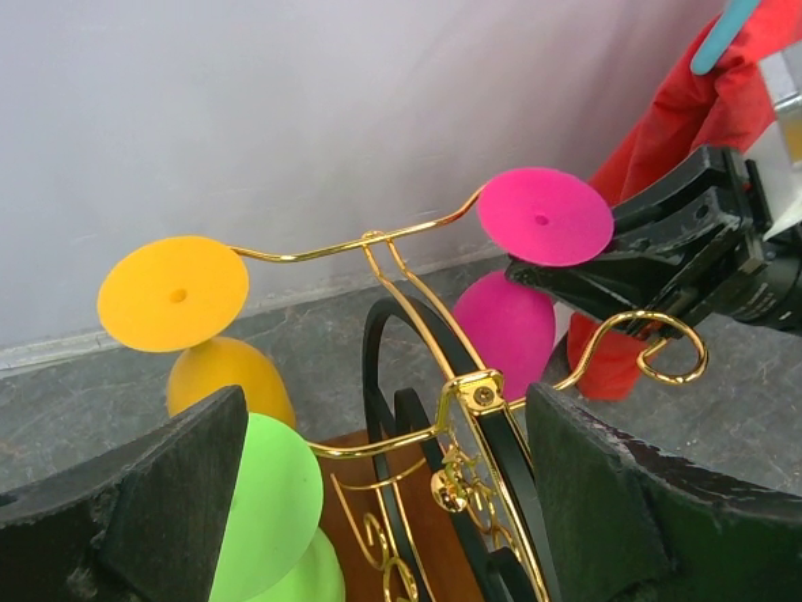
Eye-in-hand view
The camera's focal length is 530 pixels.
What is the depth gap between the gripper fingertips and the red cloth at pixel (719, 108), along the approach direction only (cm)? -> 19.5
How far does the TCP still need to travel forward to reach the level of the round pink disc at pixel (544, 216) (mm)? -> 154
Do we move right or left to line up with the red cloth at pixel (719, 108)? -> right
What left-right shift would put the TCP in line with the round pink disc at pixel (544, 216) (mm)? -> right by 89
